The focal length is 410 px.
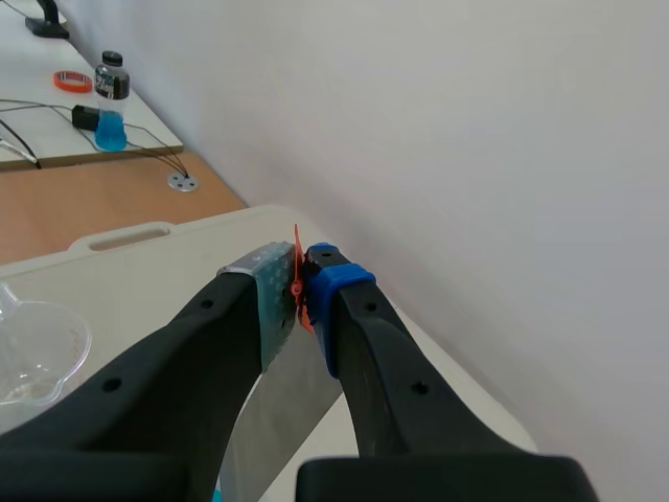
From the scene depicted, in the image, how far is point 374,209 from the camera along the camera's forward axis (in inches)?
29.96

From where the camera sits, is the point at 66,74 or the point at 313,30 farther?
the point at 66,74

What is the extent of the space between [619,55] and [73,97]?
47.20 inches

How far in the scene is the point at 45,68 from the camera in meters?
1.12

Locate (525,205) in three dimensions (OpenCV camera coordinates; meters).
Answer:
(0.262, -0.062, 0.580)

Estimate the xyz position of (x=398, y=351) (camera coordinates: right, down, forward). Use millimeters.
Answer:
(10, 19, 74)

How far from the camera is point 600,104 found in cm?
49.0

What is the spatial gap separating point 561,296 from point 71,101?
1.20 metres

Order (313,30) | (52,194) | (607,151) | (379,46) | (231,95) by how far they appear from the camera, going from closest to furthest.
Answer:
(607,151), (379,46), (313,30), (52,194), (231,95)

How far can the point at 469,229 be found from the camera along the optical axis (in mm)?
645

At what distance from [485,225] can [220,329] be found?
1.965ft

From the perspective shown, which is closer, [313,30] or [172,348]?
[172,348]

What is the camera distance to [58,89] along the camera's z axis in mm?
1065

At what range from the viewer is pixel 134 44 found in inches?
45.42

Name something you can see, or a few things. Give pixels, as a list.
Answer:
- plate (280, 411)

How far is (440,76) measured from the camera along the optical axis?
0.61m

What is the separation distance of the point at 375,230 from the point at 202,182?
0.49 meters

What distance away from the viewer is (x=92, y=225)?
794mm
